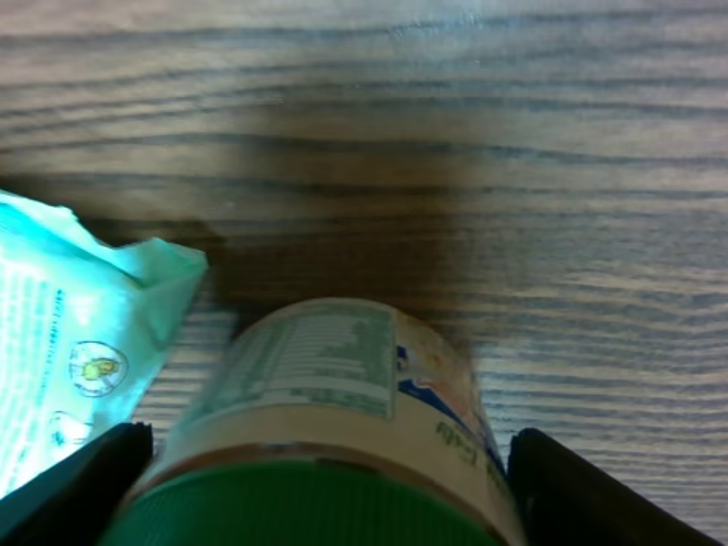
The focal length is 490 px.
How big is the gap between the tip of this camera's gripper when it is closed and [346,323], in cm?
2.5

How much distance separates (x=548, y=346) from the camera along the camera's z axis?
0.389 feet

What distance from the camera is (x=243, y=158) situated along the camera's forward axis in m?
0.109

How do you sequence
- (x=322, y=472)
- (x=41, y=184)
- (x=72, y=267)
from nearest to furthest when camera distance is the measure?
(x=322, y=472) → (x=72, y=267) → (x=41, y=184)

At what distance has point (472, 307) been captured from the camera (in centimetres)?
11.7

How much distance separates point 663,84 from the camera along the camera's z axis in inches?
3.98

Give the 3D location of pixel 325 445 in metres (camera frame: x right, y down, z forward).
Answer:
(-0.005, 0.023, 0.065)

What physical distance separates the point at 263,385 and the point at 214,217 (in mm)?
50

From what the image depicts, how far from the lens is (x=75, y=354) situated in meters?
0.097

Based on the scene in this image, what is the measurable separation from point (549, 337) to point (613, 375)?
1.8 centimetres

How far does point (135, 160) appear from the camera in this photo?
0.361 feet

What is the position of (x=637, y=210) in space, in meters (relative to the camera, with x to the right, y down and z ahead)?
(0.058, -0.014, 0.109)

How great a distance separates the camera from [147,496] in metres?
0.064

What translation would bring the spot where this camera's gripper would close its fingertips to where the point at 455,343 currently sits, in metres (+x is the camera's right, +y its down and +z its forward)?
(0.028, -0.018, 0.025)

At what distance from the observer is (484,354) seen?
120 mm

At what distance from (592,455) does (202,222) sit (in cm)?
11.2

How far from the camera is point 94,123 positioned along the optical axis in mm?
108

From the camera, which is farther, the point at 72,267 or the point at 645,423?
the point at 645,423

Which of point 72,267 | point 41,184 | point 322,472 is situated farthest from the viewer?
point 41,184

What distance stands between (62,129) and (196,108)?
0.033 meters

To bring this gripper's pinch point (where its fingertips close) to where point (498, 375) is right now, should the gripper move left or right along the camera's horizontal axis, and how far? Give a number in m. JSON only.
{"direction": "right", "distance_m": 0.039}

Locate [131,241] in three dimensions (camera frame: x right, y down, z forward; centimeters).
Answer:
(-5.7, -0.8, 11.6)

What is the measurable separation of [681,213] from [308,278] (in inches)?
3.24

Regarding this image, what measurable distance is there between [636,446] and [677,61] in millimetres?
88

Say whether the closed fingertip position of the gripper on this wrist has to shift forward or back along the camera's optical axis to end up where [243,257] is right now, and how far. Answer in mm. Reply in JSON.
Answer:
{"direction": "forward", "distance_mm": 21}

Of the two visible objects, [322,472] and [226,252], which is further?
[226,252]
